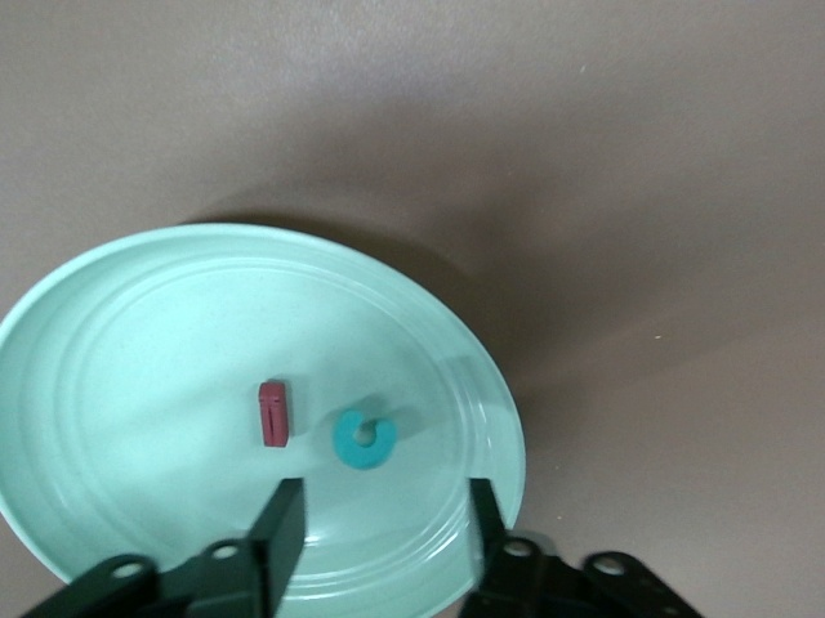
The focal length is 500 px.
What planar nudge makes the fingers point straight at the green plate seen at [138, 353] (inches)? Use a full sentence.
To line the gripper up with the green plate, it should move 3.7 in to the left and 1.8 in up.
What's the z-distance of the green plate from the camera (inches)? Use a full sentence.
Relative to the camera, the green plate sits at a depth of 7.3 in.
